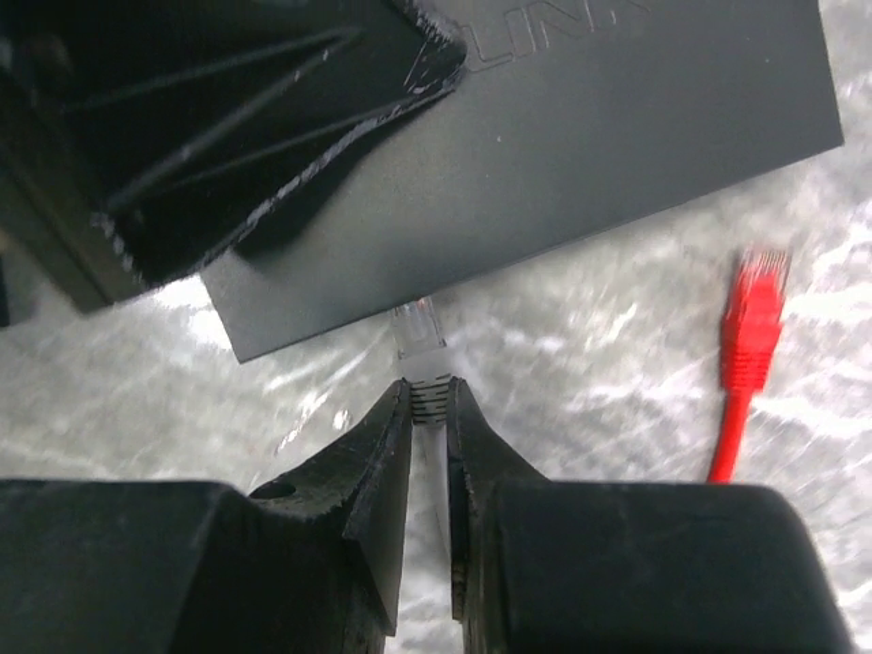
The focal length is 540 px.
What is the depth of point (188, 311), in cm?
14.7
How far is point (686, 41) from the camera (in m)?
0.122
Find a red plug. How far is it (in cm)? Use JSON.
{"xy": [752, 320], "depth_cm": 15.2}
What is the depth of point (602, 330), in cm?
15.9
